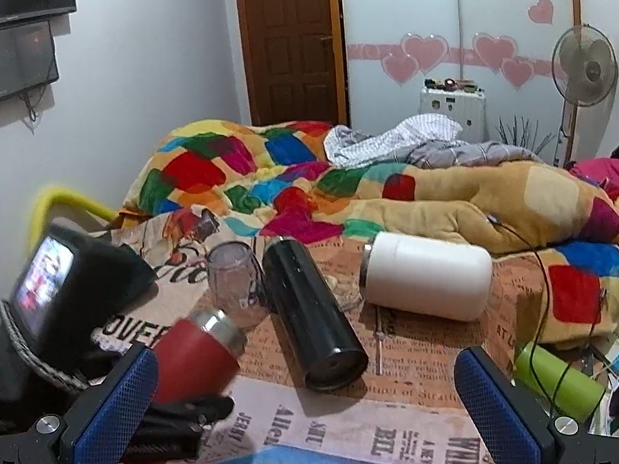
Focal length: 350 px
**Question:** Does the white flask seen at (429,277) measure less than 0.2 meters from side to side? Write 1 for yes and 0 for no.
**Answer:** 1

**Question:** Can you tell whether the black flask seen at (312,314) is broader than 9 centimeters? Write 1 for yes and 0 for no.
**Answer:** 0

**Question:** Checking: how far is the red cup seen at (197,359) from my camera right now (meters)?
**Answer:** 0.221 meters.

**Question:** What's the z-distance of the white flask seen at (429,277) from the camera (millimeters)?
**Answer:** 342 millimeters.

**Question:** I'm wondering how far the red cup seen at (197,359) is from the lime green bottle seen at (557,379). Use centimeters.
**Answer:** 48.8 centimeters.

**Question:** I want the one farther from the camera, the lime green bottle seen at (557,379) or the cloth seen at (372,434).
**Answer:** The lime green bottle.

